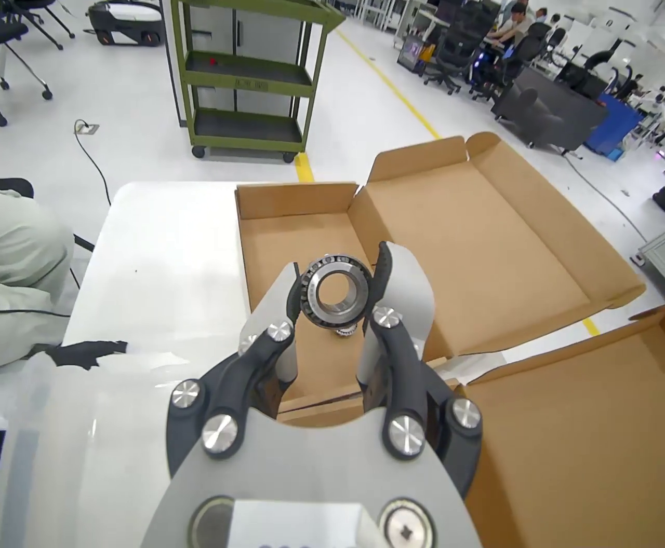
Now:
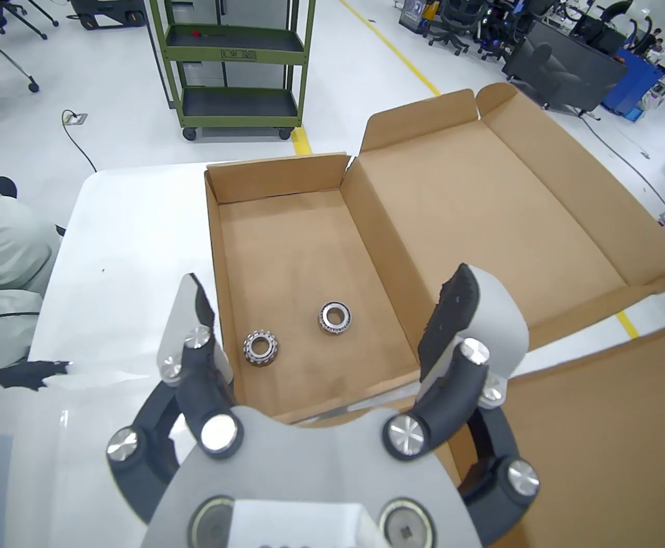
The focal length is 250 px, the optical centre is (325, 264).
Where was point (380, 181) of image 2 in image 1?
[384, 208]
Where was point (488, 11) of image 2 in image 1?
[480, 56]
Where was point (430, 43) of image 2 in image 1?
[425, 83]
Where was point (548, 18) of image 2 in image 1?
[536, 63]
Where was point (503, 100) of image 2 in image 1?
[489, 145]
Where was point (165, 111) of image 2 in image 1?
[176, 128]
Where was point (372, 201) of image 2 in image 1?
[377, 224]
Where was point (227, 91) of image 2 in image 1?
[237, 115]
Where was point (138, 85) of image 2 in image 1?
[150, 102]
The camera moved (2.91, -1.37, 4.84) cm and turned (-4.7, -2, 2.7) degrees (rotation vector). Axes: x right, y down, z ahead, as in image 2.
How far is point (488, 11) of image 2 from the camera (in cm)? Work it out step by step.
Match in image 1: (480, 56)
Lens distortion: too large to triangulate
Depth: about 257.3 cm
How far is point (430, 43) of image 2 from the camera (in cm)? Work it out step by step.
Match in image 1: (425, 83)
Lens distortion: too large to triangulate
Depth: about 265.9 cm
